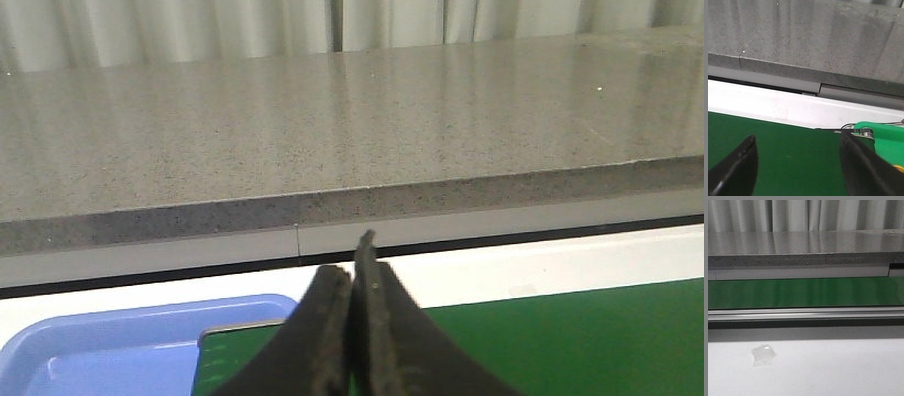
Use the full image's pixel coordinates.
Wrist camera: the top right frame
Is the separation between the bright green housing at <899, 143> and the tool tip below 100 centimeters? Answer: yes
